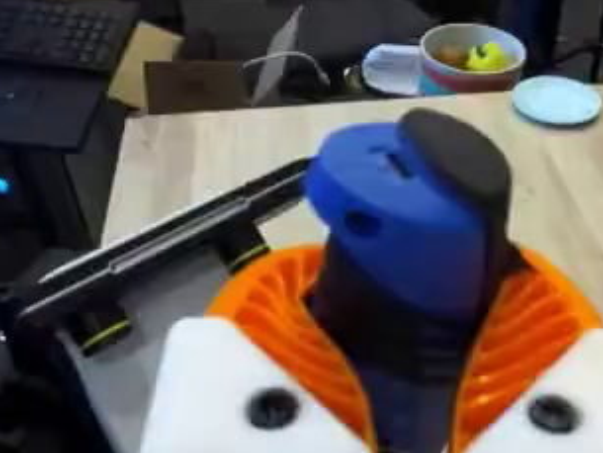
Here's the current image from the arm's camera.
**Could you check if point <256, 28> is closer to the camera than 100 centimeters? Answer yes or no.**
no

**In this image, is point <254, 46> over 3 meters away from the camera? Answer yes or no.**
no

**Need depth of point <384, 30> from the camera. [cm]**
Approximately 196.7 centimeters.

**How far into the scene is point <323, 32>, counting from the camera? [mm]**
Maybe 1966 millimeters.

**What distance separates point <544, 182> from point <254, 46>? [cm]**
Just about 84.4 centimeters.

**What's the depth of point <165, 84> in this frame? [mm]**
Maybe 1105 millimeters.

